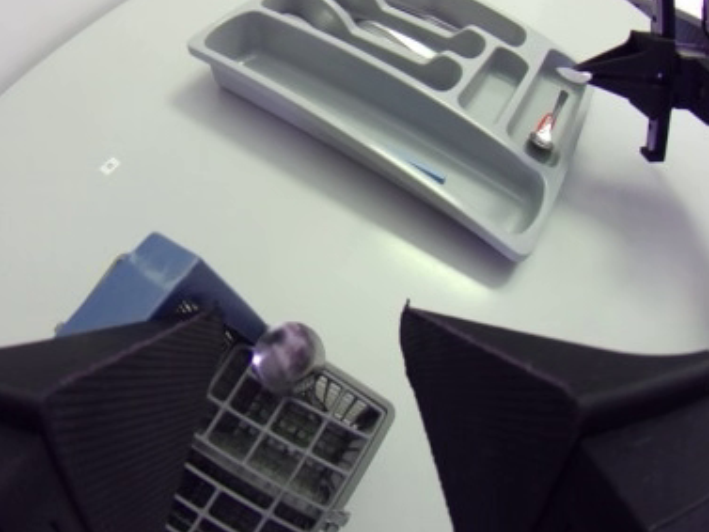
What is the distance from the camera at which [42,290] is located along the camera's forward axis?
29.2 centimetres

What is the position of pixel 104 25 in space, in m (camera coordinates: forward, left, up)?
(0.441, 0.341, 0.324)

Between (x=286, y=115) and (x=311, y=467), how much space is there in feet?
0.97

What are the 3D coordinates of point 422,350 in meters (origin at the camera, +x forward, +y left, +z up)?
(0.095, -0.015, -0.019)

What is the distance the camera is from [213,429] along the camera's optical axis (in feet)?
0.51

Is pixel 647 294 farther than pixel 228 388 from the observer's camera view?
Yes

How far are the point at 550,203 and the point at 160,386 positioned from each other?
32.7cm

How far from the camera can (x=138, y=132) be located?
36.5 centimetres

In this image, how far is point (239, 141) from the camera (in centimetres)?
36.7

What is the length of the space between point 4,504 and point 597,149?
19.54 inches

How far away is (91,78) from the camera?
39.7cm

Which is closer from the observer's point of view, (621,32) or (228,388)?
(228,388)

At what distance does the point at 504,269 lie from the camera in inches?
13.04

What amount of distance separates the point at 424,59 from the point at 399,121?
8.2 centimetres

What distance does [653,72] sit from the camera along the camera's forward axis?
262 millimetres

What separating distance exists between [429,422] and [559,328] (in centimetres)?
26.5

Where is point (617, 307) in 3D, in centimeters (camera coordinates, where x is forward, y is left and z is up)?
(32.2, -23.1, -4.3)

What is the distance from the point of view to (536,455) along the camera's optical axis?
0.178 ft

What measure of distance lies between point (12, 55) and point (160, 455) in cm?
59.9

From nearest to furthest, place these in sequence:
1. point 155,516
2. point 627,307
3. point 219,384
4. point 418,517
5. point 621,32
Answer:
point 155,516, point 219,384, point 418,517, point 627,307, point 621,32

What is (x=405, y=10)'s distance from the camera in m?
0.46

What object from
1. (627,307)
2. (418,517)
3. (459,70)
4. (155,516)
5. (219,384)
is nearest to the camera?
(155,516)

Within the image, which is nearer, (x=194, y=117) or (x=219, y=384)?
(x=219, y=384)
